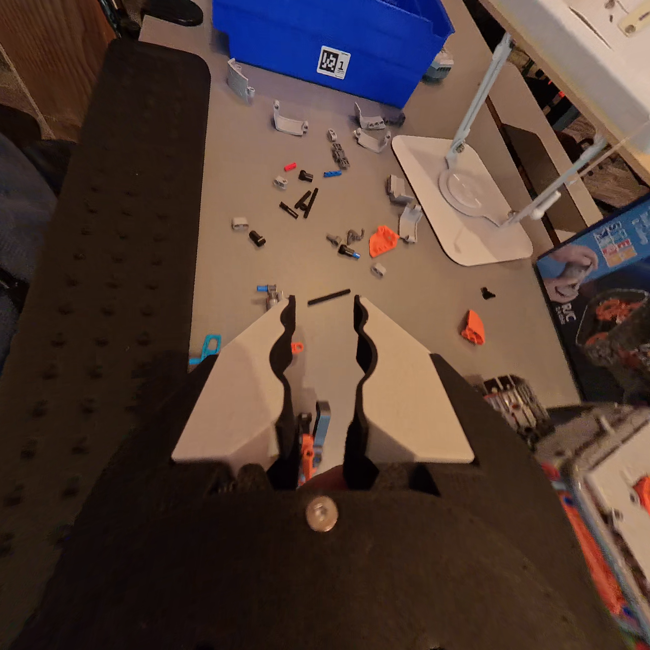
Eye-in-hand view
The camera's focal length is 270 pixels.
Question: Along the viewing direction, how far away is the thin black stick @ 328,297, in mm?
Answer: roughly 265 mm

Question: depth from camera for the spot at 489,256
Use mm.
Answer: roughly 361 mm

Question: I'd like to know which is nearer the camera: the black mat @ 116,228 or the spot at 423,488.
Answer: the spot at 423,488

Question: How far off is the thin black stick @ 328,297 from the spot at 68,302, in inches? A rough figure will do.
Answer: roughly 8 in

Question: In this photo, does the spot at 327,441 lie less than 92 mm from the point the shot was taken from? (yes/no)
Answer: no

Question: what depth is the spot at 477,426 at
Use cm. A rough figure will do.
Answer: roughly 7 cm

